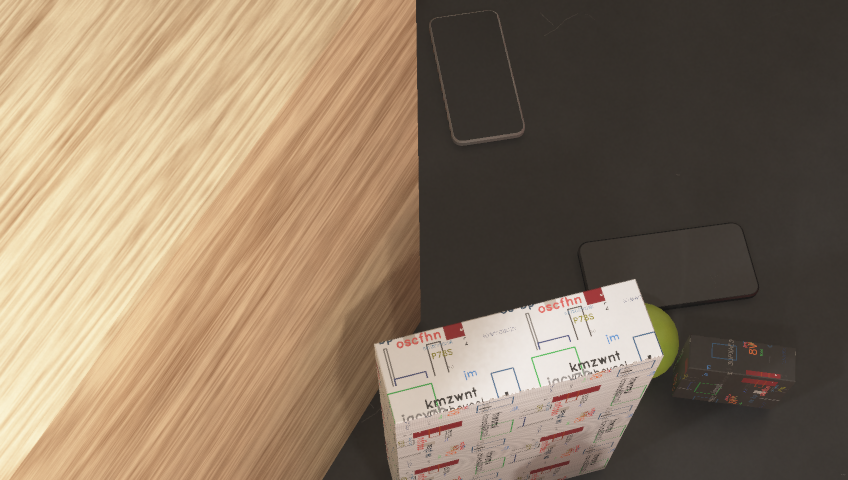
[request] Could you figure out which of the phone seen at <476, 78> and pixel <70, 83> is farther away?
[reply] phone seen at <476, 78>
[request] Along the viewing direction, how far away is the box seen at <518, 389>? I need it in meters.
[reply] 0.766
[request] distance camera pixel <573, 445>
I need it in meters.
[reply] 0.931
[request] How far apart are the phone seen at <476, 78> and the box seen at <518, 389> in real space, point to point? I need it in meters.
[reply] 0.506
